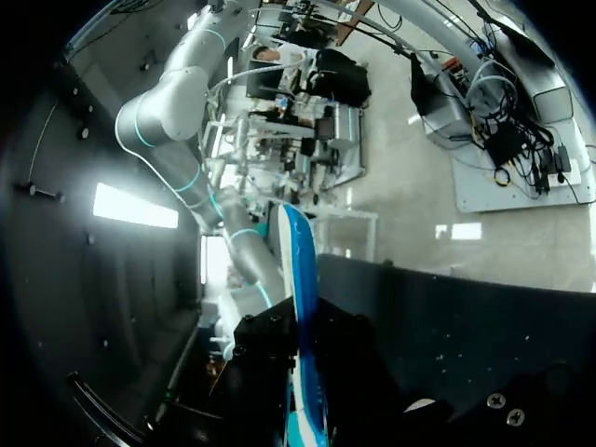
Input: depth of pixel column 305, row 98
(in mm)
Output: Roughly 2029 mm.
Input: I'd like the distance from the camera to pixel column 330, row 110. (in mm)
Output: Depth: 1723 mm.
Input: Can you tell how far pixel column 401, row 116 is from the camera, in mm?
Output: 1171 mm, roughly.
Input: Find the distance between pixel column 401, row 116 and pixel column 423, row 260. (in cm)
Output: About 104.1 cm, straight-line.
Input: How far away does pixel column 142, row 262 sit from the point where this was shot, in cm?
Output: Pixel column 142, row 262 sits about 255.2 cm away.
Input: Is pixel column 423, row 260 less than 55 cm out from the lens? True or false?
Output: False
